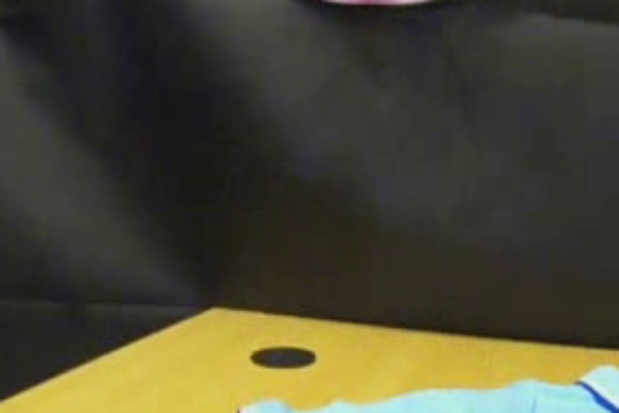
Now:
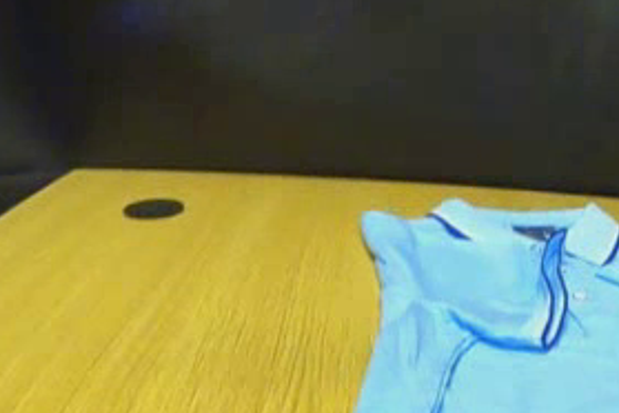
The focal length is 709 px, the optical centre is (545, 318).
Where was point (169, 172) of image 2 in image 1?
[310, 320]
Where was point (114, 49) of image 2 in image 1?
[253, 183]
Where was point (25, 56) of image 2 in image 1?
[161, 182]
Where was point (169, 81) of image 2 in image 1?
[311, 219]
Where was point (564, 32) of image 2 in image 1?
out of view
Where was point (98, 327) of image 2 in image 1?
out of view
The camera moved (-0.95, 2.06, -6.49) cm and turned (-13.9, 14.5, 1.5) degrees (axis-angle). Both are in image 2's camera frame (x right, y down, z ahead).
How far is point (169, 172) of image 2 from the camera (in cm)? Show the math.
Match in image 1: (310, 320)
Lens distortion: too large to triangulate
Depth by eye ~ 64.1 cm
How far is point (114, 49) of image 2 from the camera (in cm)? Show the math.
Match in image 1: (253, 183)
Lens distortion: too large to triangulate
Depth by eye ~ 55.1 cm
